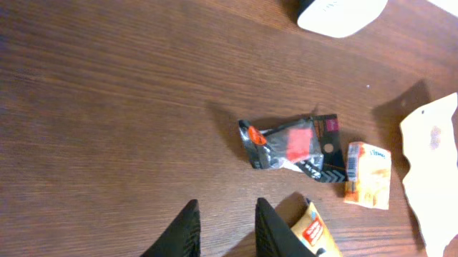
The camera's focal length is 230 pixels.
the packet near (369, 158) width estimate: 5 cm.
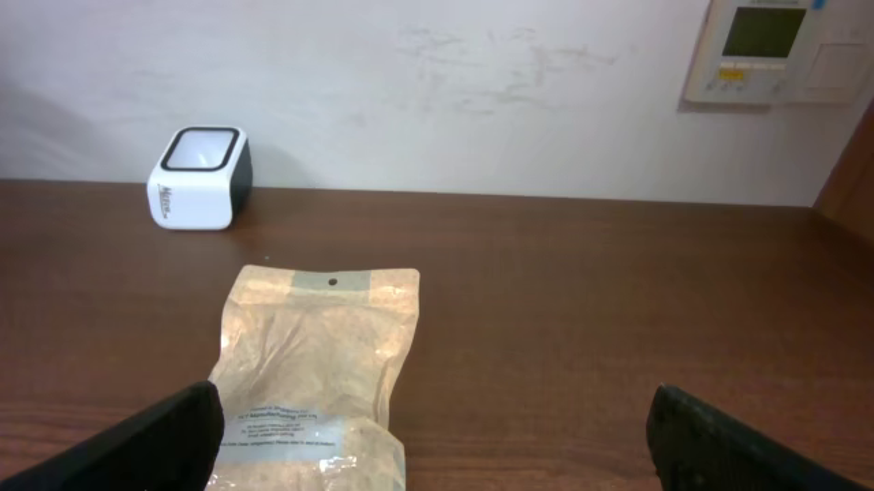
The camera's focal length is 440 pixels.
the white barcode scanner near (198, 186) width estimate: 12 cm.
